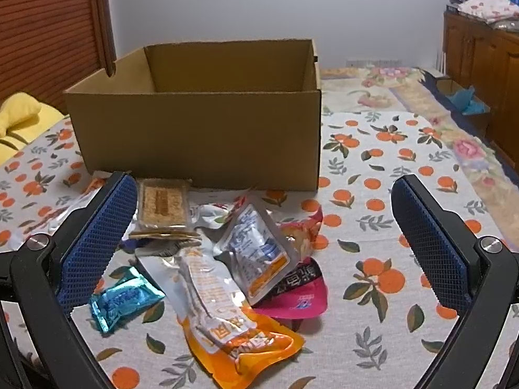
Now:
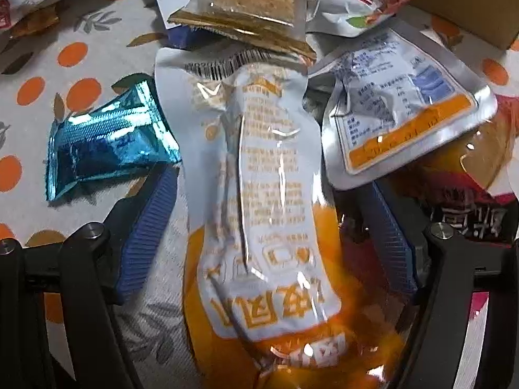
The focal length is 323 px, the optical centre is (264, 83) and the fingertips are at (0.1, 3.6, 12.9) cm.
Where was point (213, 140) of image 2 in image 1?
[178, 281]
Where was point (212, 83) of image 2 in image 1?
[169, 258]
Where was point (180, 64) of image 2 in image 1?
[148, 254]
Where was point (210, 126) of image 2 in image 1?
[174, 276]
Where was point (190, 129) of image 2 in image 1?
[165, 280]
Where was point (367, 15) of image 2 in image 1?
[225, 216]
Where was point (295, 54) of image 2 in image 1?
[192, 238]
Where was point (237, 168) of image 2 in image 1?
[193, 286]
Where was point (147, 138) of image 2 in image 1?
[144, 291]
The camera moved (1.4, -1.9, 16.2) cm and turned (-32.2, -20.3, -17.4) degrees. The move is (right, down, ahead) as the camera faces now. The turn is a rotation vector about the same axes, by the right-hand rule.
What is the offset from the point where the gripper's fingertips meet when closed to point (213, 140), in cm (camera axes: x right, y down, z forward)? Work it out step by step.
Match in image 1: (178, 281)
Lens distortion: too large to triangulate
Depth by eye ≈ 12.4 cm
Right of the camera = (x - centre x) * depth / focal length = (213 - 264) * 12.4 / 323 = -2.0 cm
Down from the camera = (y - centre y) * depth / focal length = (140 - 83) * 12.4 / 323 = 2.2 cm
From the fingertips = (right, down, depth) - fingertips = (-2.0, 2.2, 12.4) - (0.1, 3.6, 12.9) = (-2.1, -1.4, -0.5) cm
Would the fingertips close on that exact spot? maybe
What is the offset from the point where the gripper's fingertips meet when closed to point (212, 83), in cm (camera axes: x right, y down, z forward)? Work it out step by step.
Match in image 1: (169, 258)
Lens distortion: too large to triangulate
Depth by eye ≈ 14.0 cm
Right of the camera = (x - centre x) * depth / focal length = (212 - 264) * 14.0 / 323 = -2.3 cm
Down from the camera = (y - centre y) * depth / focal length = (83 - 83) * 14.0 / 323 = 0.0 cm
From the fingertips = (right, down, depth) - fingertips = (-2.3, 0.0, 14.0) - (0.1, 3.6, 12.9) = (-2.4, -3.6, 1.1) cm
Would the fingertips close on that exact spot? no
